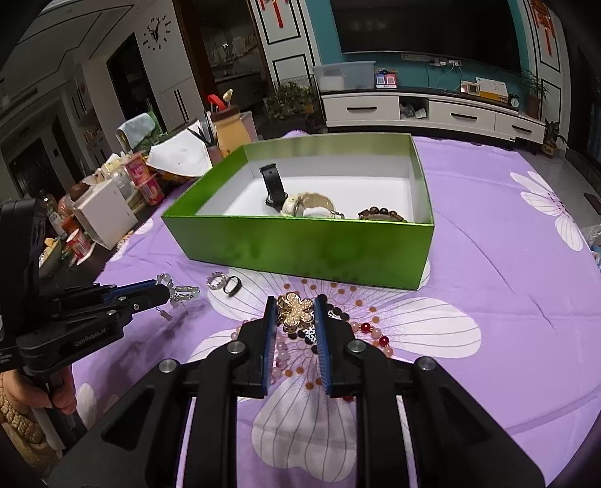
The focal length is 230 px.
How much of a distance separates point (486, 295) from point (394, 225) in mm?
125

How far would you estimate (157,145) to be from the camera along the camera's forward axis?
488mm

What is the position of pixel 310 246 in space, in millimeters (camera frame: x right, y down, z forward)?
(11, 2, 187)

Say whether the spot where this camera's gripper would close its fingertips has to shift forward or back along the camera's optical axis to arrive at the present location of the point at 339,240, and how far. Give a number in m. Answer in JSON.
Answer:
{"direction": "forward", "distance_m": 0.043}

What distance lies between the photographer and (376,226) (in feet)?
0.496

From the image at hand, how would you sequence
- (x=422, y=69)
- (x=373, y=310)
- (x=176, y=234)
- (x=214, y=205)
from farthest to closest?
(x=422, y=69)
(x=214, y=205)
(x=176, y=234)
(x=373, y=310)

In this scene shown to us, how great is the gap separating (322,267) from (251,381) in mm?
146

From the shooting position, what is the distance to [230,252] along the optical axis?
23.5 centimetres

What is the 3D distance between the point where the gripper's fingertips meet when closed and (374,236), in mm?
74

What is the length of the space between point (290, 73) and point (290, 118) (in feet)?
1.747

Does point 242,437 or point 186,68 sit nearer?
point 242,437

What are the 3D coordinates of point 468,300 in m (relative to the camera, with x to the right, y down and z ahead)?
(0.153, 0.050, 0.160)

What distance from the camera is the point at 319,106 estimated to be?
5.795 feet

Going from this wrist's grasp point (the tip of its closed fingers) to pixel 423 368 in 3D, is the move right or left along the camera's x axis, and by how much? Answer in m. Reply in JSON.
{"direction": "right", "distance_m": 0.040}

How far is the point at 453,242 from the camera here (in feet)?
0.690

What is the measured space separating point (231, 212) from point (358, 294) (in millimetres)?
234

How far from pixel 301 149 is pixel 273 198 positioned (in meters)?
0.105

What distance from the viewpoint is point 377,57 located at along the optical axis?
1384 millimetres

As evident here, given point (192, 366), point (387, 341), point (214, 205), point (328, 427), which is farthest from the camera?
point (214, 205)

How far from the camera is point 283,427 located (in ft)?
0.411

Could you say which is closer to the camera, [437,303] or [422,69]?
[437,303]

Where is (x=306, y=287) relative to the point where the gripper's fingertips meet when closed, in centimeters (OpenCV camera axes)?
(0.7, 0.4, 8.6)

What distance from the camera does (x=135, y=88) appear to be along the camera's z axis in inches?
97.16

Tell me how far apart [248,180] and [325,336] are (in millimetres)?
356

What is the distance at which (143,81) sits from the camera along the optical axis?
2.559 meters

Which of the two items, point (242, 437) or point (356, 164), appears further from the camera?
point (356, 164)

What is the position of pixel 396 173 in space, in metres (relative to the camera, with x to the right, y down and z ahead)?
(0.149, -0.105, 0.313)
